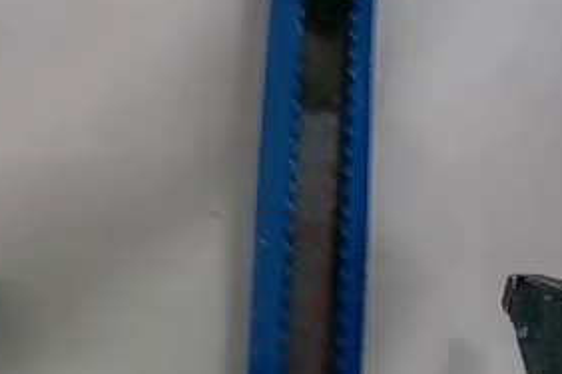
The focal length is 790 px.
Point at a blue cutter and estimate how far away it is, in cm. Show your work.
Position in the image: (315, 132)
Edge pixels: (257, 188), (366, 193)
Size in the image = √((366 − 257)² + (193 − 188)²) = 109 px
Actual size ≈ 1.4 cm
Distance = focal length × actual size / size in the image = 790 × 1.4 / 109 = 10.1 cm
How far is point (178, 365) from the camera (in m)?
0.10
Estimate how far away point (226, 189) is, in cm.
10.4
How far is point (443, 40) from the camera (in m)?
0.11
